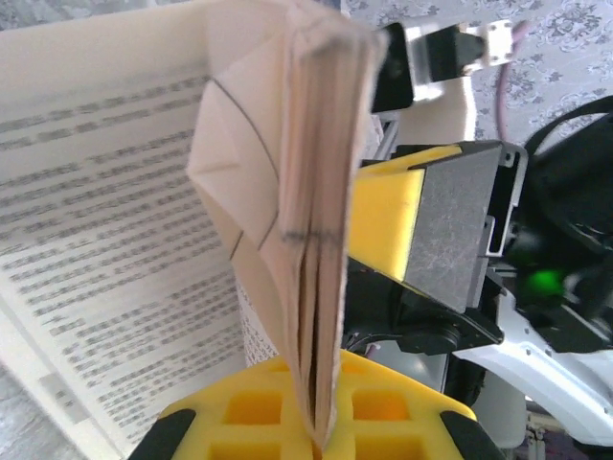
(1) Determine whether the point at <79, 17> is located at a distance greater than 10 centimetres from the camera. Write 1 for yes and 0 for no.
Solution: 1
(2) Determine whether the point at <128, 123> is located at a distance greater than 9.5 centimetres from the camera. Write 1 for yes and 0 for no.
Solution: 1
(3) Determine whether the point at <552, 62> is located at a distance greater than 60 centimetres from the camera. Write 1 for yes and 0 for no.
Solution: 0
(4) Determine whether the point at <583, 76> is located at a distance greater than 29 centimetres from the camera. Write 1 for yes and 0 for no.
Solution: 1
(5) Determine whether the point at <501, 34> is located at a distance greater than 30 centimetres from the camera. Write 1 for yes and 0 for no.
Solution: 0
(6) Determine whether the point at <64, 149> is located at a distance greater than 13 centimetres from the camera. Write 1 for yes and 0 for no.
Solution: 1
